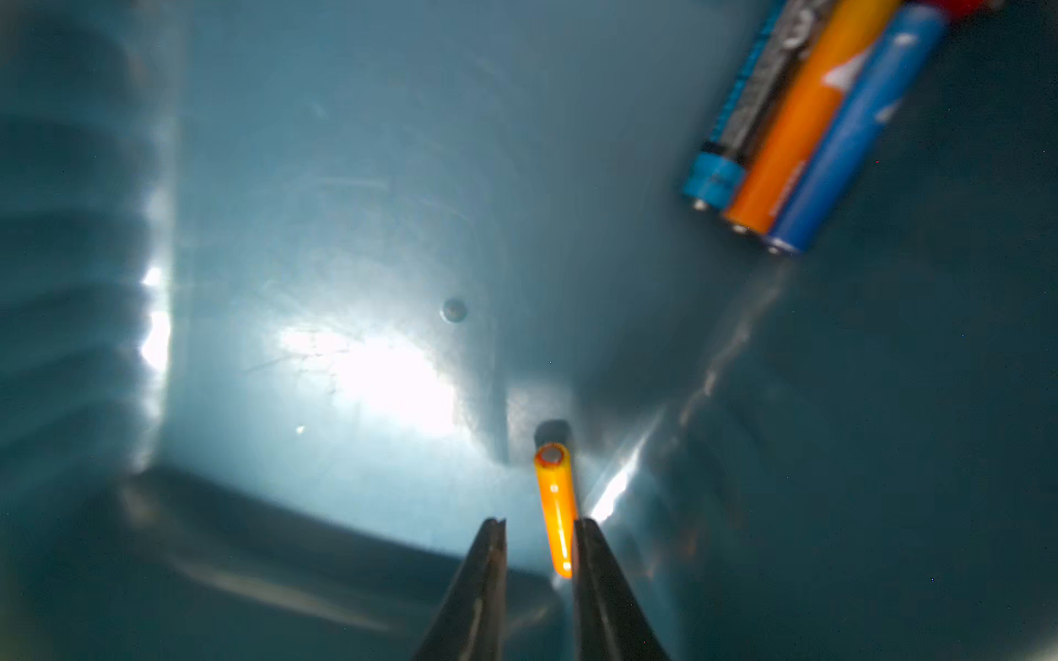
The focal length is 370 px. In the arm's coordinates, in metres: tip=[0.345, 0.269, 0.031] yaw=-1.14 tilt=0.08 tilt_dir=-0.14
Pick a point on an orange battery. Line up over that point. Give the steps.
Orange battery: pixel (554, 498)
Spot straight below the gripper: (528, 479)
Offset right in the image ≈ 0.007 m
Offset up in the image ≈ -0.001 m
Image right, in the arm's axes = (cos(yaw), sin(yaw)) = (cos(-1.14), sin(-1.14)) = (0.418, -0.909)
Image up, in the arm's axes = (-sin(yaw), cos(yaw)) = (0.909, 0.418)
Move = offset right × image right + offset up × image up = 0.007 × (0.418, -0.909) + (-0.001) × (0.909, 0.418) = (0.002, -0.007) m
Target = tip + move = (0.345, 0.269) + (0.002, -0.007) = (0.347, 0.262) m
Length of the move = √(0.002² + (-0.007)²) = 0.007 m
Already lined up (within 0.02 m)? 0.007 < 0.02, so yes
